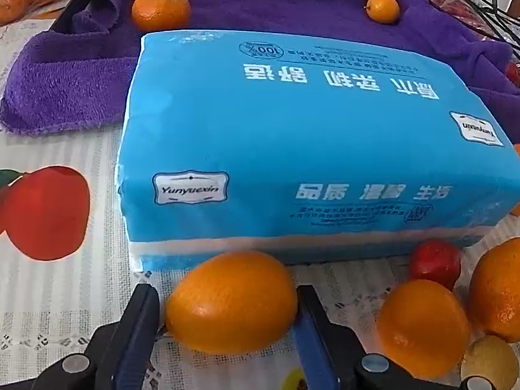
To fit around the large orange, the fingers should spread 40 mm.
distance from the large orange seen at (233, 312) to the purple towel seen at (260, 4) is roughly 299 mm
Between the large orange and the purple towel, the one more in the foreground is the large orange.
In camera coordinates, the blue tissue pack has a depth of 98 mm.
